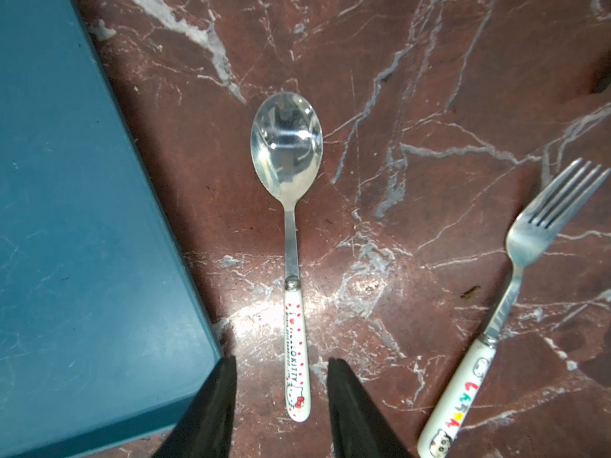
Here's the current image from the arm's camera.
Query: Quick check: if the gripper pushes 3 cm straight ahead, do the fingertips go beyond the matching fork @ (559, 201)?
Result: no
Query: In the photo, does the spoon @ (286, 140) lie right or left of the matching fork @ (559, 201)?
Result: left
